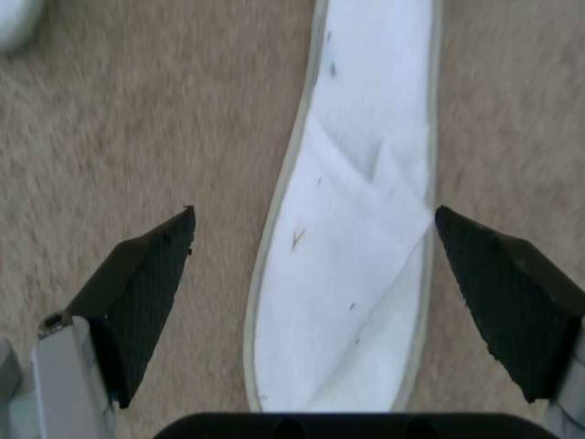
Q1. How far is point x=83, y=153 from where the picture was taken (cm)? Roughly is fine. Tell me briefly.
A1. The depth of point x=83, y=153 is 18 centimetres.

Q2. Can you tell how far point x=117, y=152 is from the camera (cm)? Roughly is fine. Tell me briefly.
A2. In camera coordinates, point x=117, y=152 has a depth of 18 centimetres.

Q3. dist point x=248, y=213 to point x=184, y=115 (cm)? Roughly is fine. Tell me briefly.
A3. Point x=248, y=213 and point x=184, y=115 sit about 6 centimetres from each other.

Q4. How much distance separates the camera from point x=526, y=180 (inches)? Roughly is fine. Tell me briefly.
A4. Relative to the camera, point x=526, y=180 sits at a depth of 7 inches.

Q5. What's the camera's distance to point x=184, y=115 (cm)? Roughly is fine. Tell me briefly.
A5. Looking through the camera, point x=184, y=115 is about 18 centimetres away.

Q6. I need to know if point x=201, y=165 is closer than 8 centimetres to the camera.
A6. no

